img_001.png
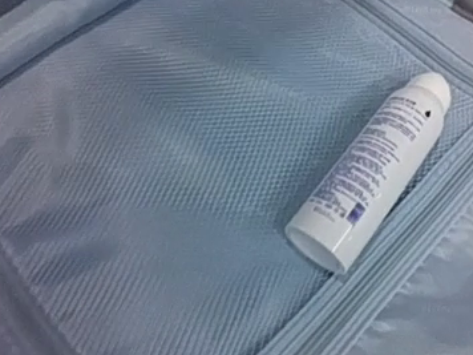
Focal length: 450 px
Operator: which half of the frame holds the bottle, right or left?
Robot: right
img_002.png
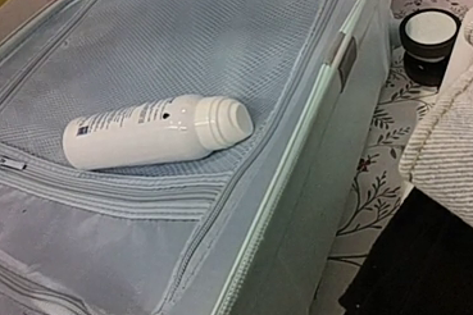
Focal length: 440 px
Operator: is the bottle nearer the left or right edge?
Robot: left
